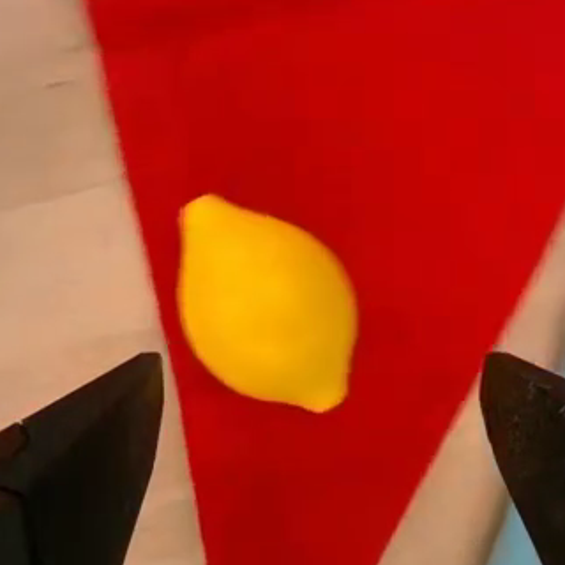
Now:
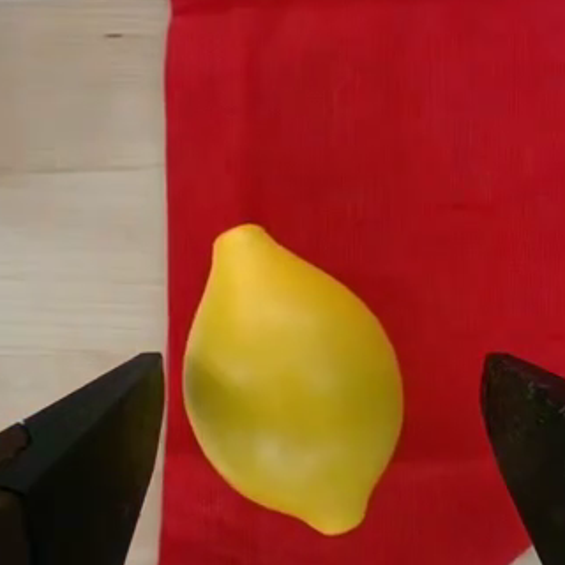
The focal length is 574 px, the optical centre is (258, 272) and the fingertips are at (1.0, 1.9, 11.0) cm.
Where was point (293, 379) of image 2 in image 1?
[265, 291]
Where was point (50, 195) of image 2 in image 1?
[25, 223]
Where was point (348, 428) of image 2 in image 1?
[317, 325]
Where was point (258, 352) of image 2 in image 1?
[235, 280]
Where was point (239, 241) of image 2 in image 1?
[201, 206]
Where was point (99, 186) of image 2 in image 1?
[68, 206]
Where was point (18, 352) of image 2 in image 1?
[31, 357]
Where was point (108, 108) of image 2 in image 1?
[60, 143]
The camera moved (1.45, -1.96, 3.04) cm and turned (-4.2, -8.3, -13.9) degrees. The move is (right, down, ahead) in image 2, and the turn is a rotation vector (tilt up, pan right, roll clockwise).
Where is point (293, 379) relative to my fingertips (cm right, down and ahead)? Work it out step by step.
In image 1: (265, 291)
Lens distortion: small
With the camera's turn undone = (265, 291) rotated by (4.2, 8.3, 13.9) degrees = (348, 261)
Shift in y = 261 - 379 = -118 px
Pixels from centre = 261 - 272 = -11 px
Depth = (focal length * move down - pixels from centre * move ahead) / shift = (574 * (-1.96) - (-11) * 3.04) / (-118) = (-1125.04 - (-33.44)) / (-118) = -1091.6 / (-118) = 9.3 cm
Right of the camera = (x - centre x) * depth / focal length = (293 - 258) * 9.3 / 574 = 0.6 cm
Down from the camera = (y - centre y) * depth / focal length = (379 - 272) * 9.3 / 574 = 1.7 cm
Offset = (right, down, depth) - fingertips = (0.6, 1.7, 9.3) - (1.0, 1.9, 11.0) = (-0.4, -0.2, -1.7) cm
Between the fingers? yes
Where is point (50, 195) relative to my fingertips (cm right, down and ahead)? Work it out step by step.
In image 1: (25, 223)
Lens distortion: small
With the camera's turn undone = (25, 223) rotated by (4.2, 8.3, 13.9) degrees = (137, 141)
Shift in x = 137 - 50 = 87 px
Pixels from centre = 137 - 258 = -121 px
Depth = (focal length * move right - pixels from centre * move ahead) / shift = (574 * 1.45 - (-121) * 3.04) / 87 = (832.3 - (-367.84)) / 87 = 1200.14 / 87 = 13.8 cm
Right of the camera = (x - centre x) * depth / focal length = (50 - 258) * 13.8 / 574 = -5.0 cm
Down from the camera = (y - centre y) * depth / focal length = (195 - 272) * 13.8 / 574 = -1.9 cm
Offset = (right, down, depth) - fingertips = (-5.0, -1.9, 13.8) - (1.0, 1.9, 11.0) = (-6.0, -3.8, 2.8) cm
Between the fingers? no
